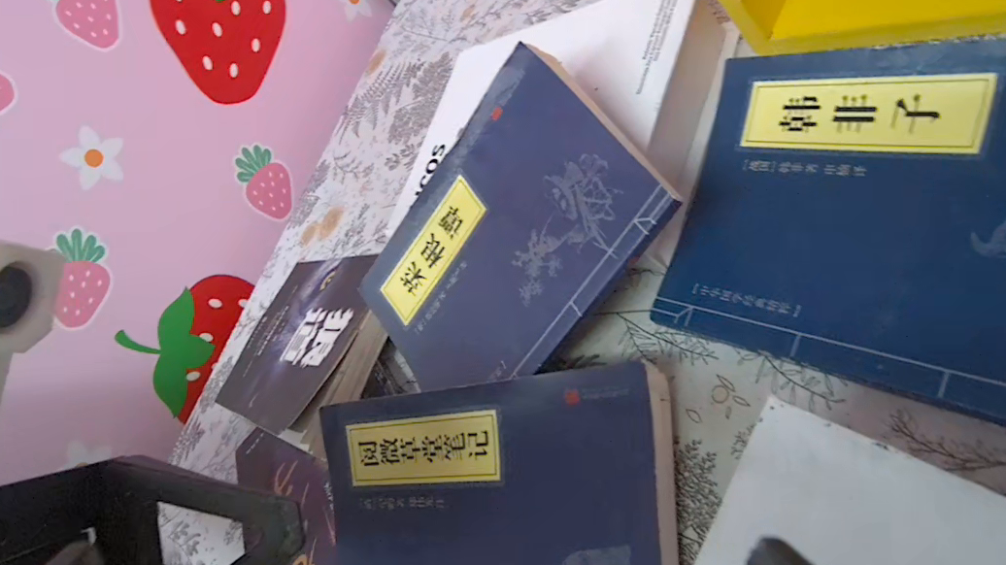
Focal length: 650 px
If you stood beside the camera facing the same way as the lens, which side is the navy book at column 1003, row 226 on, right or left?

right

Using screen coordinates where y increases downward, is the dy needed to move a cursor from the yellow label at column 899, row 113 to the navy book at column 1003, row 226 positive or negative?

positive

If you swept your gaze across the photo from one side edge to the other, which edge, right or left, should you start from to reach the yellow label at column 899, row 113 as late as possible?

left

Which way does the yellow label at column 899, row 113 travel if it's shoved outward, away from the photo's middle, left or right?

right

